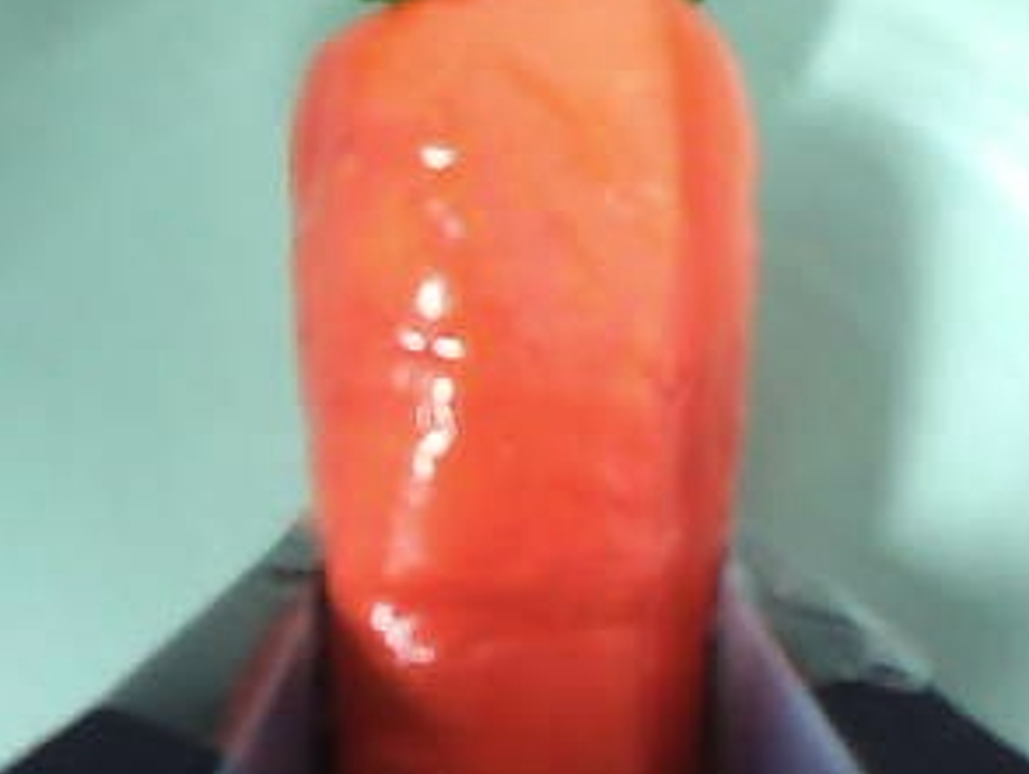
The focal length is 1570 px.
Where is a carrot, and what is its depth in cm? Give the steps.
Pixel: (526, 443)
Opposite edges: (316, 528), (729, 528)
Apparent size = 729 - 316 = 413 px
Physical size ≈ 3.1 cm
Distance from the camera = focal length × physical size / apparent size = 1570 × 3.1 / 413 = 11.8 cm
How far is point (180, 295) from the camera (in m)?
0.176
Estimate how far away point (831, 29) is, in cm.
17.2
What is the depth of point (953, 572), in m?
0.149
